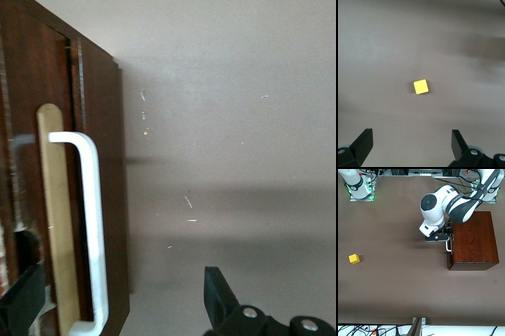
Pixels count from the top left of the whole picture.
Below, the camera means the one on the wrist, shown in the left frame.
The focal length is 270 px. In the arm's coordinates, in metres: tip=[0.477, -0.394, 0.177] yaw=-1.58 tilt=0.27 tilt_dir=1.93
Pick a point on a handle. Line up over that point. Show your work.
Handle: at (95, 223)
Going straight down, the gripper lands at: (170, 193)
Error right in the image ≈ -0.030 m
Error up in the image ≈ 0.018 m (measured parallel to the ground, though from here the point appears below the landing spot)
Image right, in the arm's axes = (cos(yaw), sin(yaw)) = (cos(-1.58), sin(-1.58)) = (-0.009, -1.000)
Image up, in the arm's axes = (-sin(yaw), cos(yaw)) = (1.000, -0.009)
Move = error right × image right + error up × image up = -0.030 × (-0.009, -1.000) + 0.018 × (1.000, -0.009) = (0.018, 0.030) m
New position = tip + move = (0.477, -0.394) + (0.018, 0.030) = (0.495, -0.364) m
Length of the move = √(0.018² + 0.030²) = 0.035 m
Already lined up (within 0.02 m)? 0.035 ≥ 0.02, so no
